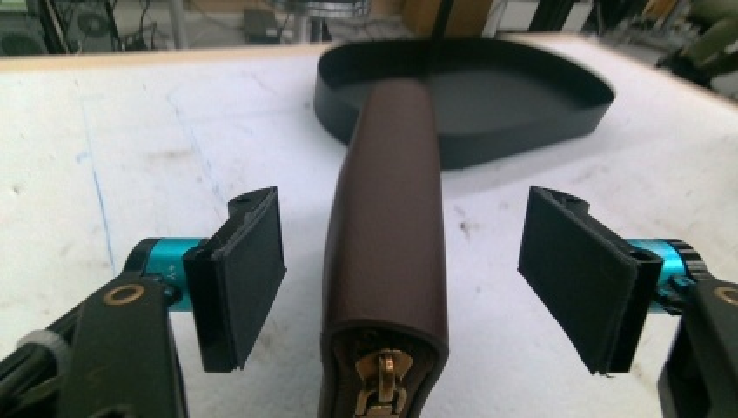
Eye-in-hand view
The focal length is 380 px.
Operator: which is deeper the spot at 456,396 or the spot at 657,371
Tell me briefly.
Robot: Probably the spot at 657,371.
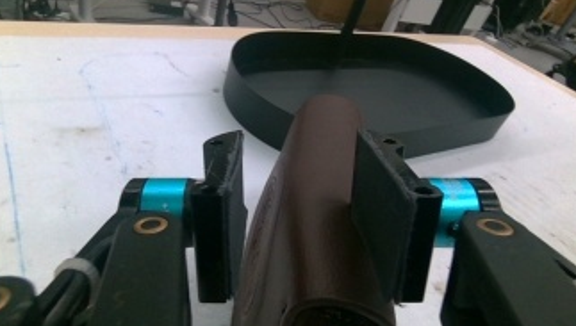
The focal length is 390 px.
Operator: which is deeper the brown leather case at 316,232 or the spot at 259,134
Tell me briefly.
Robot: Probably the spot at 259,134.
